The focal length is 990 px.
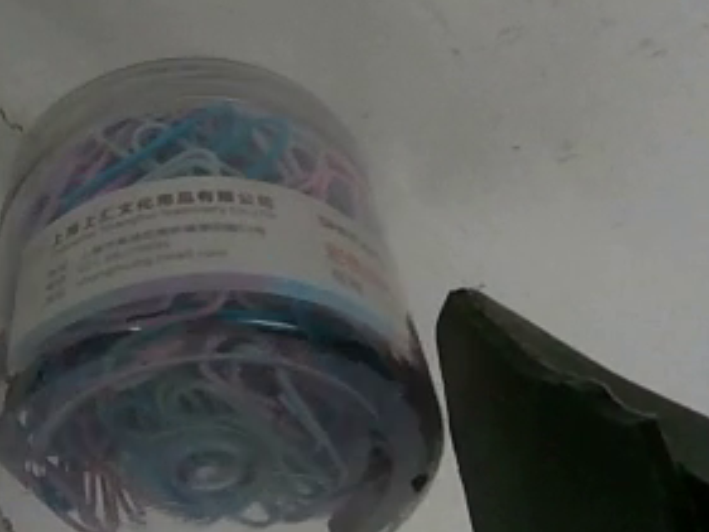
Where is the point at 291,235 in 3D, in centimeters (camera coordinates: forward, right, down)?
(11.9, -0.8, -0.4)

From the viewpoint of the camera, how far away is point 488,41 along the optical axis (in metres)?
0.152

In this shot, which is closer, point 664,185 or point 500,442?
point 500,442

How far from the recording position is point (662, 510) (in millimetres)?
83

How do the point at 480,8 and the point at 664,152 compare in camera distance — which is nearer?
the point at 480,8

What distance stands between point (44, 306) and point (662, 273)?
121 mm

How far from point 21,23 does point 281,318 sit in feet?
0.196

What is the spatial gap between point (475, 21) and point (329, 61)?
0.074 ft

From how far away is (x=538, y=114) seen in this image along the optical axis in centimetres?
16.4

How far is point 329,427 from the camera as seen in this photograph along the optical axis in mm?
123

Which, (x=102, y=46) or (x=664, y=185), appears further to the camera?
(x=664, y=185)

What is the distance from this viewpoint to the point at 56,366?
0.115 m

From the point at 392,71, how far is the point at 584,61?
0.099 ft

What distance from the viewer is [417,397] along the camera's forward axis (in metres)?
0.125

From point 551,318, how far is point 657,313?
0.070 feet

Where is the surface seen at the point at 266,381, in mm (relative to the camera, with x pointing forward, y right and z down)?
(119, -11, 14)

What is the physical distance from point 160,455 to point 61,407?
0.014 m

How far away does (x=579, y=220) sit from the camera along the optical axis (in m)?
0.182

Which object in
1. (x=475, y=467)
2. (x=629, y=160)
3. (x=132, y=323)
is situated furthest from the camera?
(x=629, y=160)

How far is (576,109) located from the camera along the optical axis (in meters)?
0.164

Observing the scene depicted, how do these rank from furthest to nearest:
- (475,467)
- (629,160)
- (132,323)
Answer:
1. (629,160)
2. (475,467)
3. (132,323)

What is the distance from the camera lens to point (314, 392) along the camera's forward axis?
0.120m

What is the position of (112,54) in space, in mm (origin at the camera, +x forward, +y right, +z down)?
(141, -36, -31)
